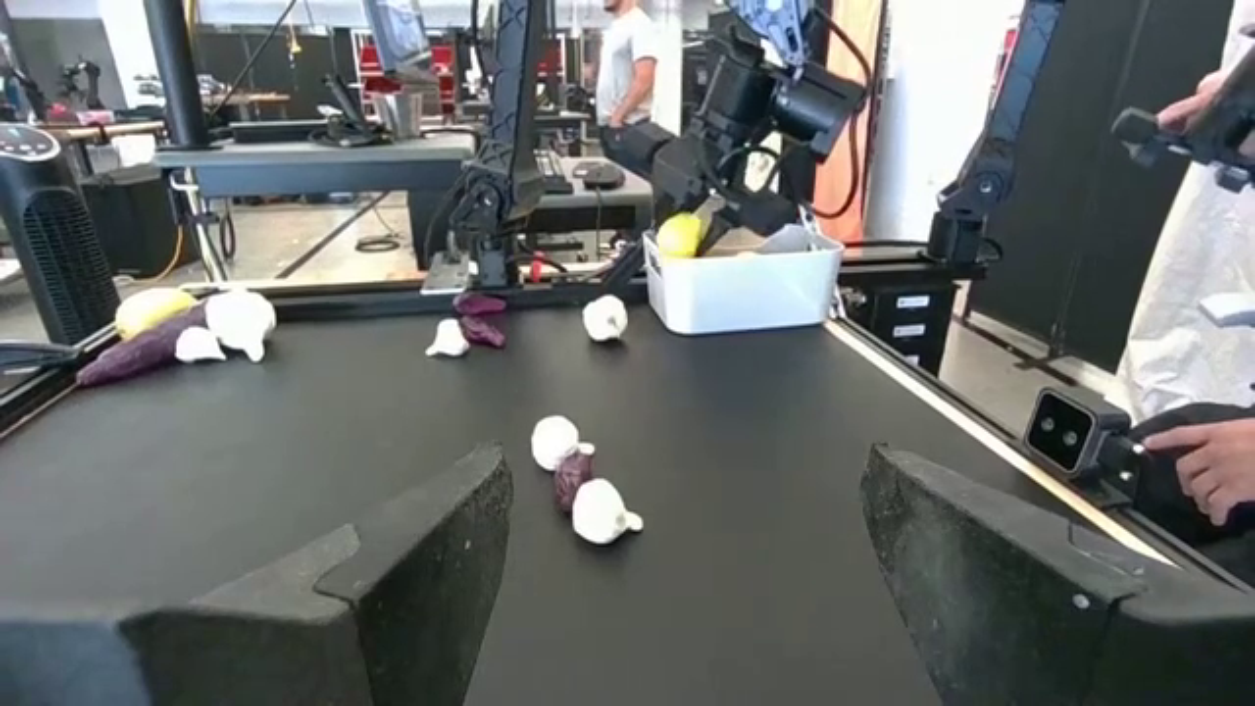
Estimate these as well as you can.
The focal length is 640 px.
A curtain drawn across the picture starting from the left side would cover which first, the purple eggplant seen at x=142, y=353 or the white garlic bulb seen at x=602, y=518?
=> the purple eggplant
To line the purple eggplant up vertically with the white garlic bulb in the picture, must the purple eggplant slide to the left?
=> no
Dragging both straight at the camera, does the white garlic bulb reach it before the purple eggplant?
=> yes
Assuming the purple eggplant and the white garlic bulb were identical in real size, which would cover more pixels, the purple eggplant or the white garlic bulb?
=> the white garlic bulb
